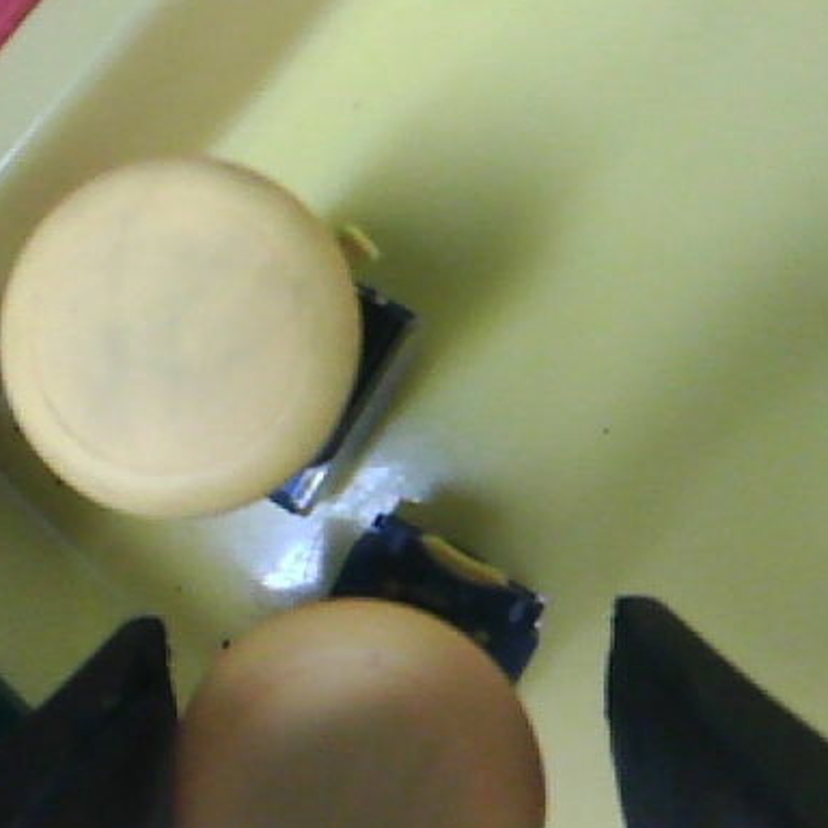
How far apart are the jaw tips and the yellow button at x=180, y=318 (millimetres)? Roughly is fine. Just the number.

48

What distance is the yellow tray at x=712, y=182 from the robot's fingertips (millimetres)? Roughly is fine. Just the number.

108

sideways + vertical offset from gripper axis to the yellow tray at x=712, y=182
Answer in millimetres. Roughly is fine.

right 53, up 42

